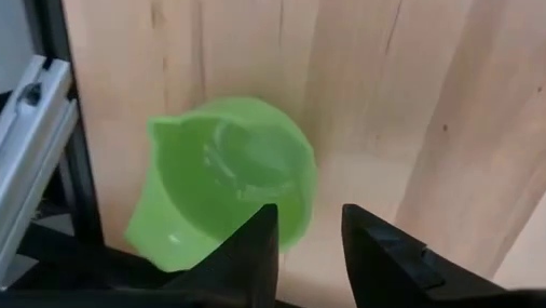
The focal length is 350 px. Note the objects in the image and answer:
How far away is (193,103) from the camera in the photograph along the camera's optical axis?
0.14 metres

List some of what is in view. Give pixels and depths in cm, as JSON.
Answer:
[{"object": "green cup", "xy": [230, 176], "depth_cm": 14.4}]

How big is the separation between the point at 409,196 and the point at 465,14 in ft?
0.22

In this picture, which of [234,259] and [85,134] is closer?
[234,259]

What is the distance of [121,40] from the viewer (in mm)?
138

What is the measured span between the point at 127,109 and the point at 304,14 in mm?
87

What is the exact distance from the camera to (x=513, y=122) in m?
0.11

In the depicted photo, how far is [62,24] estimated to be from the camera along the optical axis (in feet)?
0.47

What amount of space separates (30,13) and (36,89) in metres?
0.03

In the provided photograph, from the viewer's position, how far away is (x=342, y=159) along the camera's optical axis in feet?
0.44

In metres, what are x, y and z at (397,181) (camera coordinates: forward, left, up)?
(0.132, -0.048, -0.010)

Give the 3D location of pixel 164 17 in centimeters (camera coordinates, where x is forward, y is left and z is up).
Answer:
(12.9, 4.0, 5.0)

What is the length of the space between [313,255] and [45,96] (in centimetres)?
13.7

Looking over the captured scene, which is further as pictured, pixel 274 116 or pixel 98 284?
pixel 98 284

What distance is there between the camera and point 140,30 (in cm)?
13.4

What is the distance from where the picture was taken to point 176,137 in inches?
5.06

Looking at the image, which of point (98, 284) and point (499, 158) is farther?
point (98, 284)

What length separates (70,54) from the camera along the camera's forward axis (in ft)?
0.49
